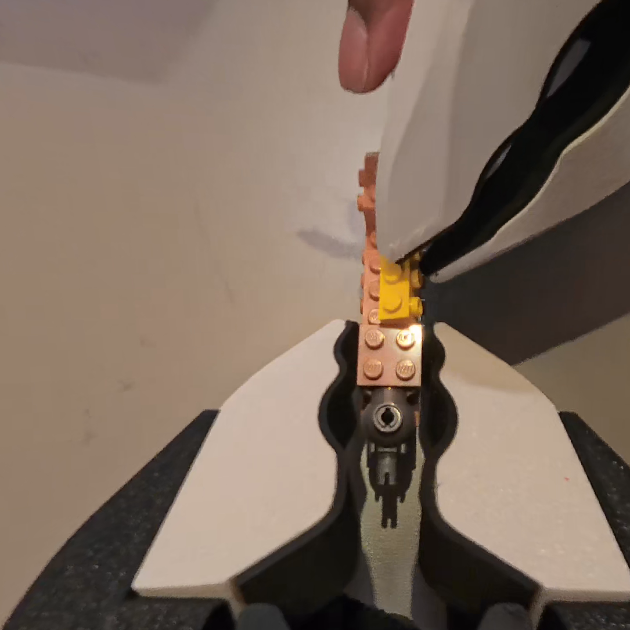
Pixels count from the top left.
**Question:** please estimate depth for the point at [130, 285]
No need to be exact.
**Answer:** 0.19 m

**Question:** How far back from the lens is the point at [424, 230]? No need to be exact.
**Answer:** 0.10 m

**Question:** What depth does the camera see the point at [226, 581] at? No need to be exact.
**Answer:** 0.06 m

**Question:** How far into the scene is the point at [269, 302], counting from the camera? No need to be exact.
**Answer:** 0.18 m

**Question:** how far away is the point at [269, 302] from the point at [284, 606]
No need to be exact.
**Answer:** 0.12 m

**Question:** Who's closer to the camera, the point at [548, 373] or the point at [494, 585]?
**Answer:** the point at [494, 585]

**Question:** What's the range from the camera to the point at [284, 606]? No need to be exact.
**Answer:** 0.06 m

